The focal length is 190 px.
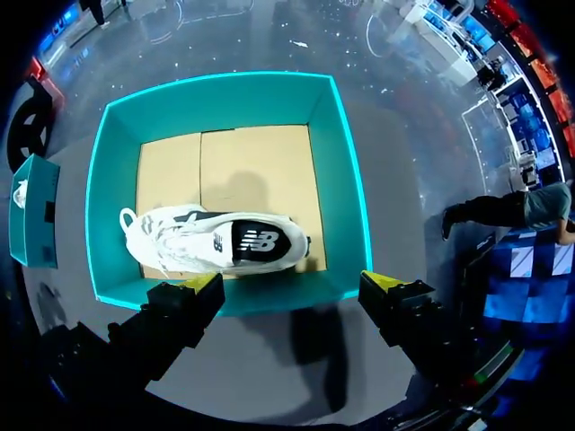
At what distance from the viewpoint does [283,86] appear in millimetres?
242

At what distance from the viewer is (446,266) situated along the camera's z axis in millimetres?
1173

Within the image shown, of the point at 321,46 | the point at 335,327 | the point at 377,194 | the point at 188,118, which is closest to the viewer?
the point at 188,118

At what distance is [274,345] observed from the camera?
29.3cm

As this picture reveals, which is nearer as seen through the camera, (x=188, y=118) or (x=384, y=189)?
(x=188, y=118)

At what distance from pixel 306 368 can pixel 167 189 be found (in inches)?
17.84

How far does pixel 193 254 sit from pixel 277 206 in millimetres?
167

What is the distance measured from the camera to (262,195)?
0.326m

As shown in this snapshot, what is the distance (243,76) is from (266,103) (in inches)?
2.86

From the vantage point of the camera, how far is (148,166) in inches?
11.46

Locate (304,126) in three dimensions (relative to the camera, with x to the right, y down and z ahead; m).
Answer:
(0.029, -0.163, 0.357)

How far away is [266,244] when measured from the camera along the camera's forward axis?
26.5cm

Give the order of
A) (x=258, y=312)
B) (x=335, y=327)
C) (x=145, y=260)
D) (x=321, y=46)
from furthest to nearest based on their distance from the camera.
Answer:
(x=321, y=46) > (x=335, y=327) > (x=145, y=260) > (x=258, y=312)

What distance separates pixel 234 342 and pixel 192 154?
1.181 feet

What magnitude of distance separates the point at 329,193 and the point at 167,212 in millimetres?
249

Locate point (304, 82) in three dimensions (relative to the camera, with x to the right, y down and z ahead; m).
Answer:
(0.021, -0.184, 0.236)

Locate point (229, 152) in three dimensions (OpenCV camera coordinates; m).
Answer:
(-0.109, -0.101, 0.325)

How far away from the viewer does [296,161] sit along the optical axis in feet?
1.131

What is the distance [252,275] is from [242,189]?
148 millimetres

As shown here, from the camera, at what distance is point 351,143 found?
0.218 meters

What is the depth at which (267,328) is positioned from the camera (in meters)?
0.297

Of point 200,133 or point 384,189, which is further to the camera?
point 384,189

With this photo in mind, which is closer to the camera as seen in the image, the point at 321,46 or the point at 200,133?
the point at 200,133
